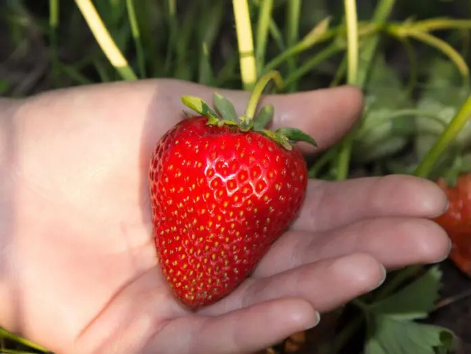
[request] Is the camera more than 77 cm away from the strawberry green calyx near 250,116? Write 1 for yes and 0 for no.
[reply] 0
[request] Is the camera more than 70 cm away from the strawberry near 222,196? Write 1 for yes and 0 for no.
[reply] 0
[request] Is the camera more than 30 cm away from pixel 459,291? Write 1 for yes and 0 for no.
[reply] 1
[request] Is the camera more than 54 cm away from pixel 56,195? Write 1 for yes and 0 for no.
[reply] 0
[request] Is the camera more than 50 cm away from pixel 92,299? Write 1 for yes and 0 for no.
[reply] 0
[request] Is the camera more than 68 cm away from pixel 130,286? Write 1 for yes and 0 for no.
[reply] 0
